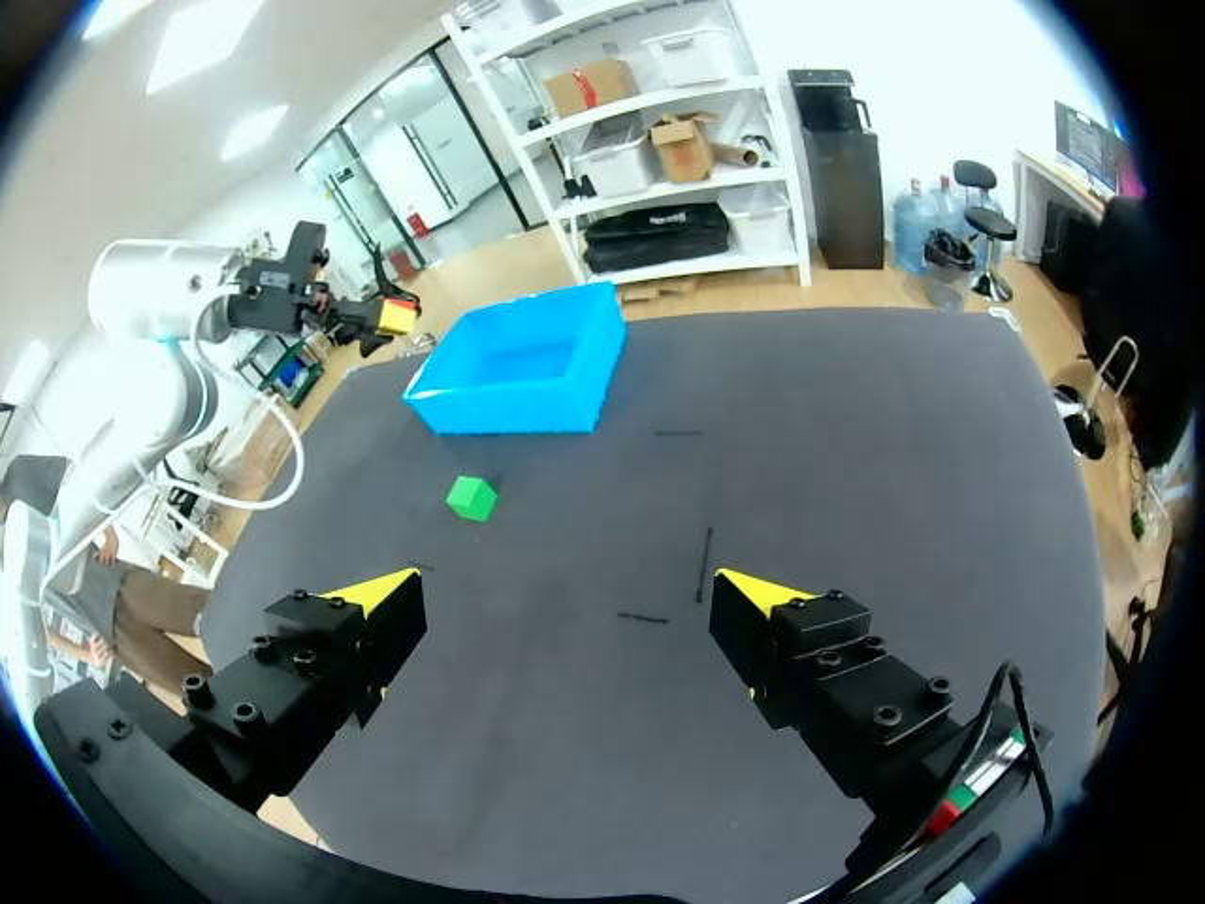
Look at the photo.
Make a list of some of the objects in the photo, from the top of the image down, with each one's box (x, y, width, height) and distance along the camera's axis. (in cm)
cardboard box: [650, 113, 65, 70]; 119.2 cm
clear plastic storage box: [572, 113, 87, 83]; 130.6 cm
white metal shelf: [554, 164, 231, 56]; 124.8 cm
clear plastic storage box: [717, 185, 78, 69]; 137.3 cm
black bag: [584, 203, 145, 70]; 167.3 cm
white metal shelf: [589, 250, 211, 34]; 158.6 cm
blue plastic bin: [403, 282, 224, 153]; 49.0 cm
green cube: [446, 475, 51, 47]; 35.0 cm

